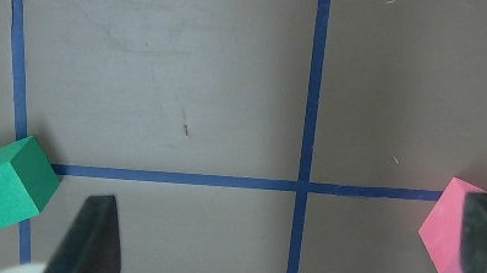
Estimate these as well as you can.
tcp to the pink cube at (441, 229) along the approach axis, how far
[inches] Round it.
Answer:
11 inches.
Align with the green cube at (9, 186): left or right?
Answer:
Left.
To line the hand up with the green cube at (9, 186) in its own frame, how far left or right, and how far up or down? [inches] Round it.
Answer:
8 inches left, 4 inches down.
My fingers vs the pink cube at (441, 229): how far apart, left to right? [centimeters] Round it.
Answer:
14 centimeters right.
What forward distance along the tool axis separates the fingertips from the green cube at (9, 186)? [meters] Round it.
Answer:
0.25 meters.
